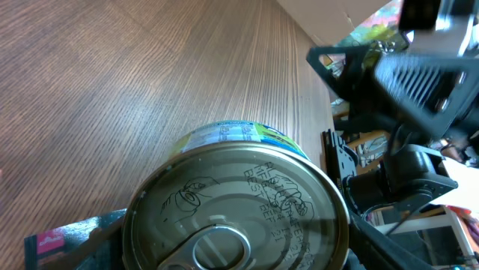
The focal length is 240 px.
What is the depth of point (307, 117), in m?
0.516
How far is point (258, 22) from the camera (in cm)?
54.7
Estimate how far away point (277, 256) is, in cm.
8.0
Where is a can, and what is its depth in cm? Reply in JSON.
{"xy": [238, 183], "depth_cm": 7.3}
